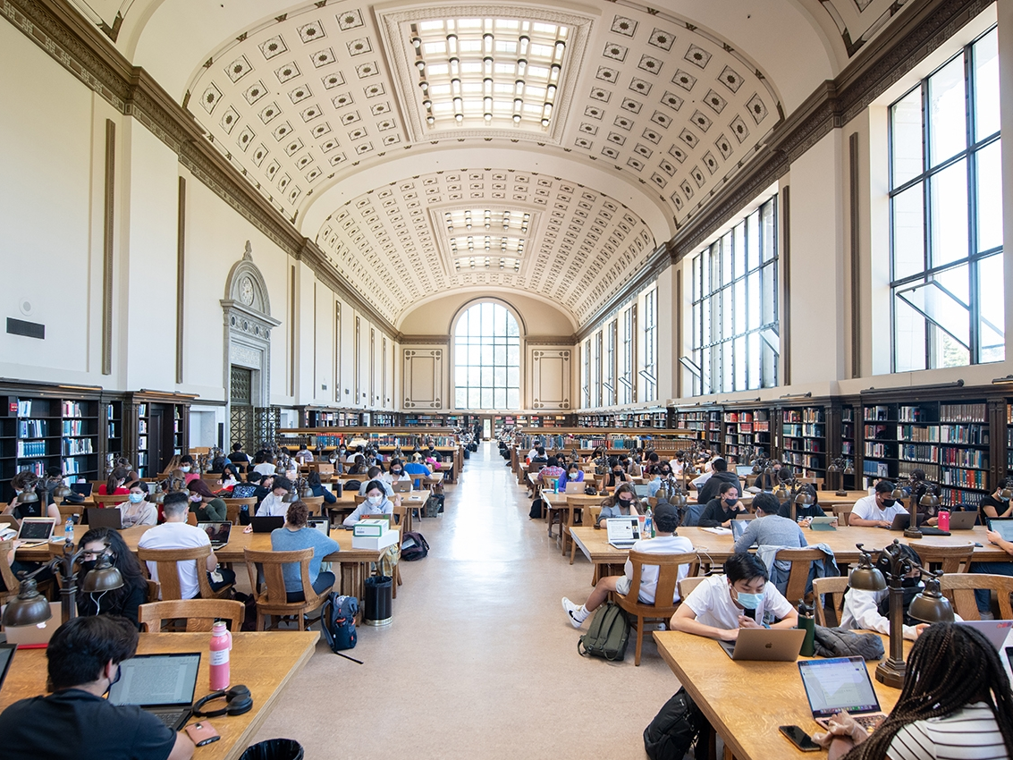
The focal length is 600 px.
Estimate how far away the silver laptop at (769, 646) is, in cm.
264.8
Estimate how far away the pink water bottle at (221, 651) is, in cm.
233.0
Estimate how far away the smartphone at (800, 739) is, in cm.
198.2
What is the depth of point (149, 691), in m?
2.182
